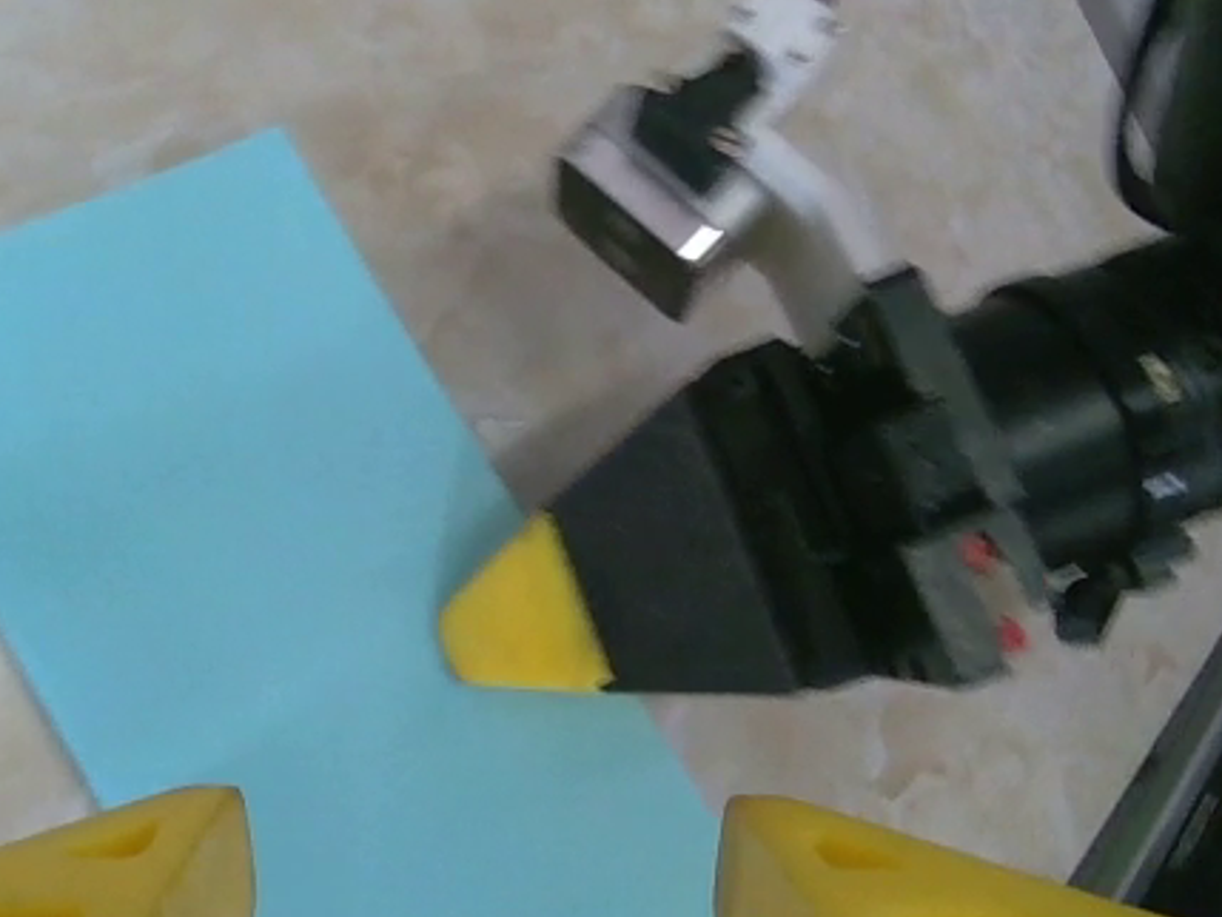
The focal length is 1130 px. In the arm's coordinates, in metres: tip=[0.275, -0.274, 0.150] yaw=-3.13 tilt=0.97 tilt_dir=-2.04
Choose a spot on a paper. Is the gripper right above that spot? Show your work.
Paper: pixel (215, 499)
Going straight down, the gripper lands at: (56, 852)
Error right in the image ≈ 0.022 m
Error up in the image ≈ 0.070 m
Image right, in the arm's axes = (cos(yaw), sin(yaw)) = (cos(-3.13), sin(-3.13)) = (-1.000, -0.012)
Image up, in the arm's axes = (-sin(yaw), cos(yaw)) = (0.012, -1.000)
Move = error right × image right + error up × image up = 0.022 × (-1.000, -0.012) + 0.070 × (0.012, -1.000) = (-0.021, -0.070) m
New position = tip + move = (0.275, -0.274) + (-0.021, -0.070) = (0.254, -0.344) m
Length of the move = √((-0.021)² + (-0.070)²) = 0.073 m
Lined up (within 0.02 m)? 0.073 ≥ 0.02, so no
